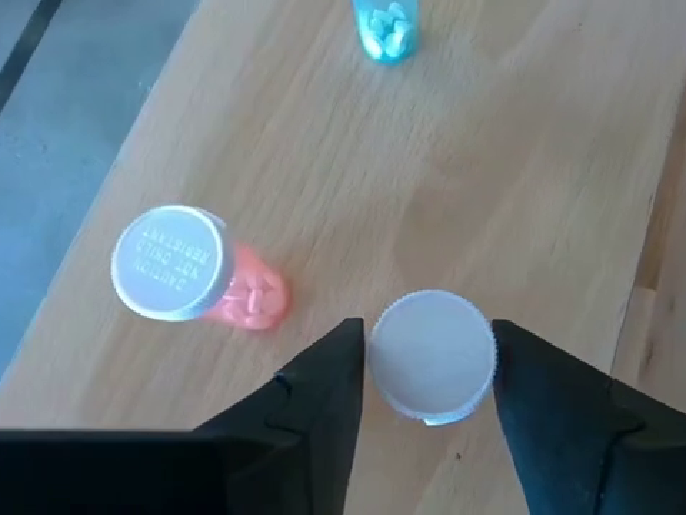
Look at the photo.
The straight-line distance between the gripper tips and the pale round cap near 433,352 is 20 mm.
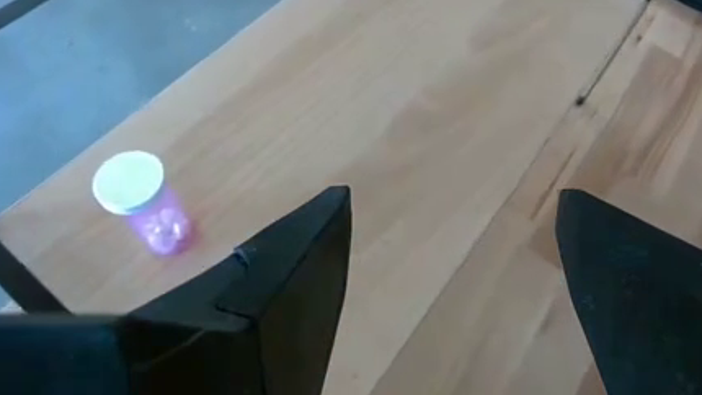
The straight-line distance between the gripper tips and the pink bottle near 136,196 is 157 mm.
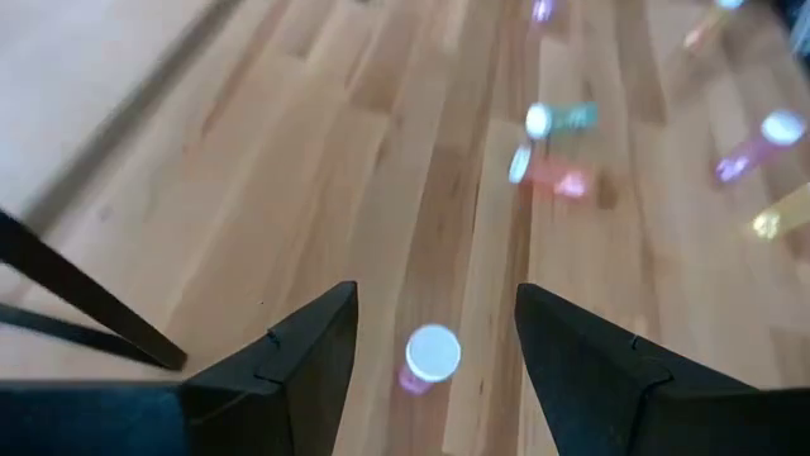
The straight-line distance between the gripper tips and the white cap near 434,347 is 101 mm.
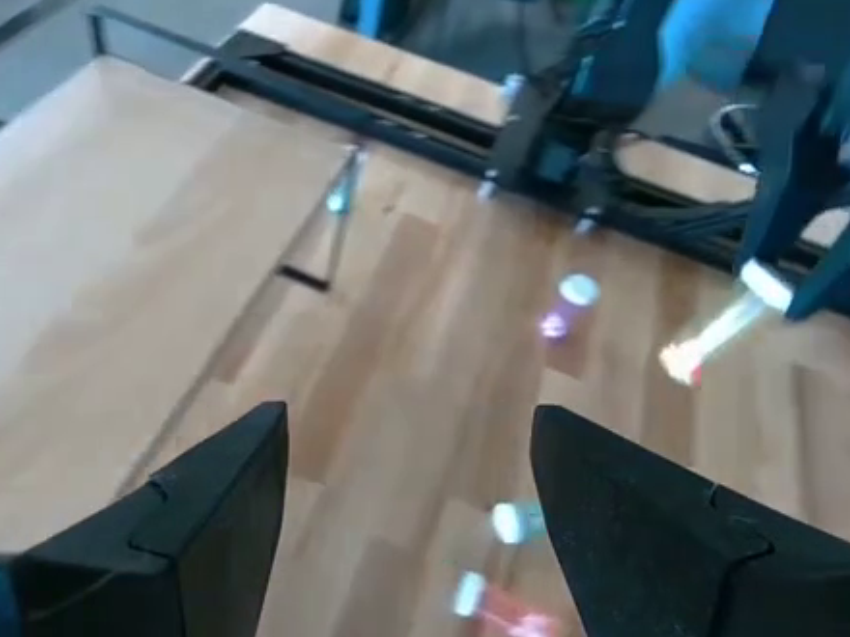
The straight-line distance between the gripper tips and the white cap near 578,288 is 426 mm.
